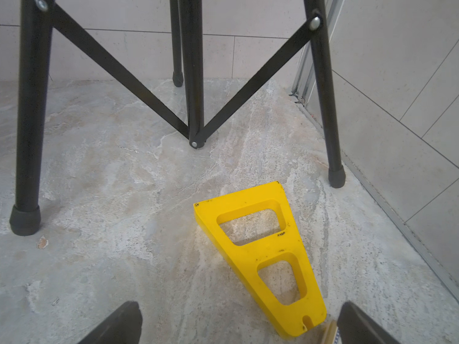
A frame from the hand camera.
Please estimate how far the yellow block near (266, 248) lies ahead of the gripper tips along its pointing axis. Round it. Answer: about 3 inches
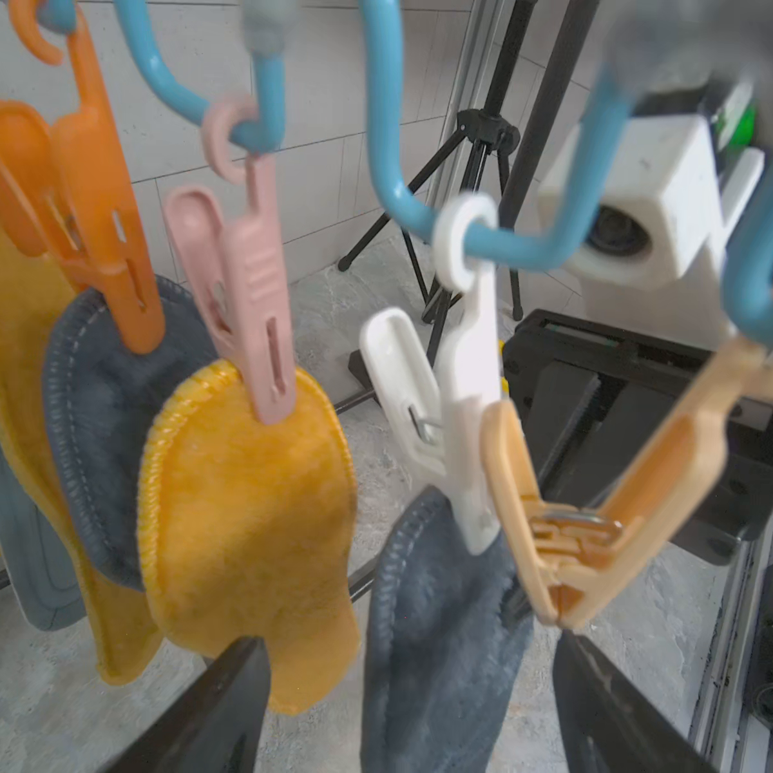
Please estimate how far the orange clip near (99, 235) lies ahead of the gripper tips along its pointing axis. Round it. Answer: about 2 inches
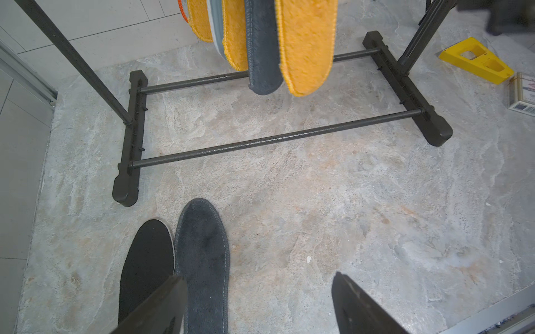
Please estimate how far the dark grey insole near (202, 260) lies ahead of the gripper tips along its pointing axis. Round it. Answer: about 5 inches
